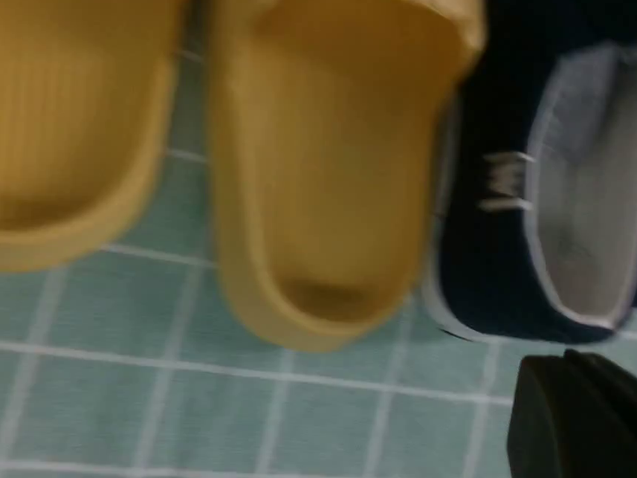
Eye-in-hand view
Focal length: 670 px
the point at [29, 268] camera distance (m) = 0.223
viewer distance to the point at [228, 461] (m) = 0.260
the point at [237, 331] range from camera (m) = 0.263
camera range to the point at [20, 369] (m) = 0.236
